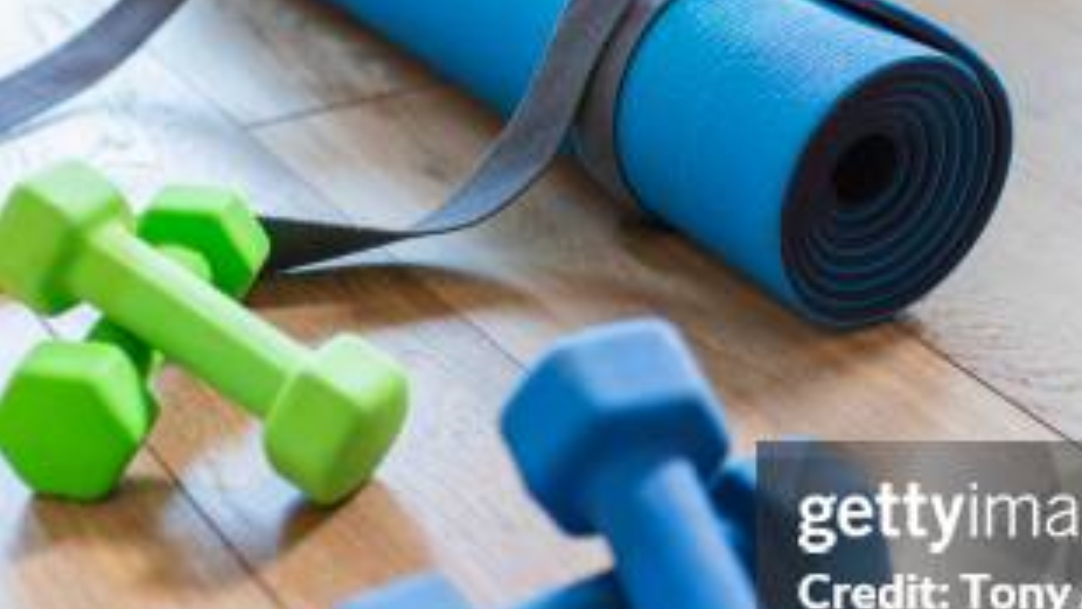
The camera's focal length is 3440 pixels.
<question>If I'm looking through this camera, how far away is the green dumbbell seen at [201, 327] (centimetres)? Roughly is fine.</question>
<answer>approximately 136 centimetres</answer>
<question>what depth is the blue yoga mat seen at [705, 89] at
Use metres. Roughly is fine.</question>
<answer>approximately 1.48 metres</answer>
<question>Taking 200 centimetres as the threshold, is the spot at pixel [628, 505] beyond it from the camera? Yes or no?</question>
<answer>no</answer>
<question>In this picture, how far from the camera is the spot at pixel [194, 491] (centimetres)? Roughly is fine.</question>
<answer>approximately 137 centimetres</answer>
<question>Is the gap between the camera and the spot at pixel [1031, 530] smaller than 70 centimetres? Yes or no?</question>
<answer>no</answer>
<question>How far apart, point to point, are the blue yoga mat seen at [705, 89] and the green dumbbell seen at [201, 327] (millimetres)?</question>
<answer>approximately 259 millimetres</answer>
